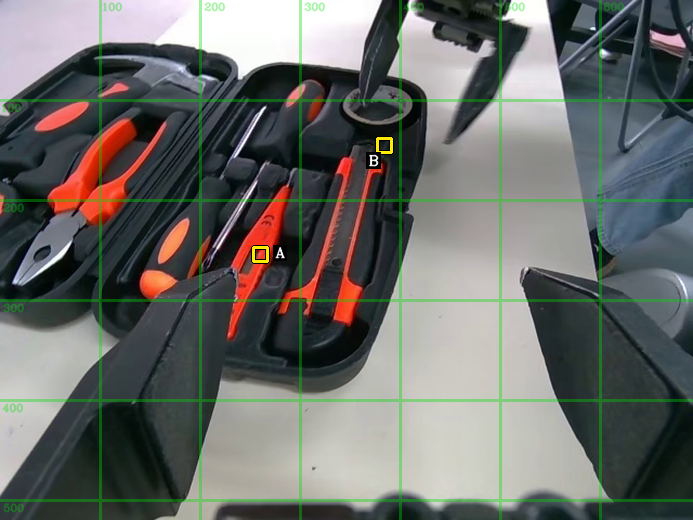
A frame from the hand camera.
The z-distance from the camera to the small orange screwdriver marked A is twenty-three centimetres.
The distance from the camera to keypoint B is twenty-eight centimetres.
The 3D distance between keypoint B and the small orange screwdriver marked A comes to twelve centimetres.
